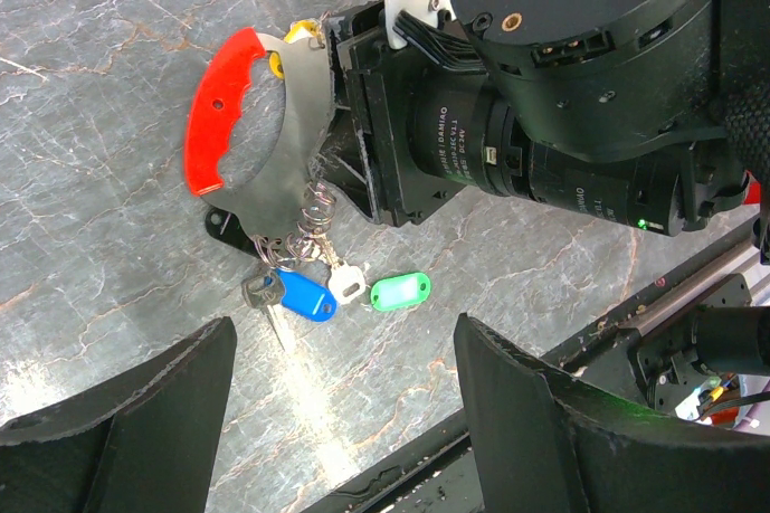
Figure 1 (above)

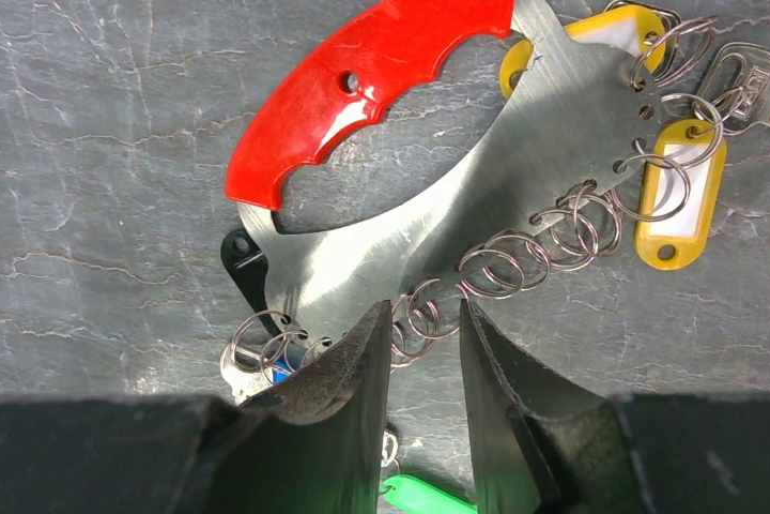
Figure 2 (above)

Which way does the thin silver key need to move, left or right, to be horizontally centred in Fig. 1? right
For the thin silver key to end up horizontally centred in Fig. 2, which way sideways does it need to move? left
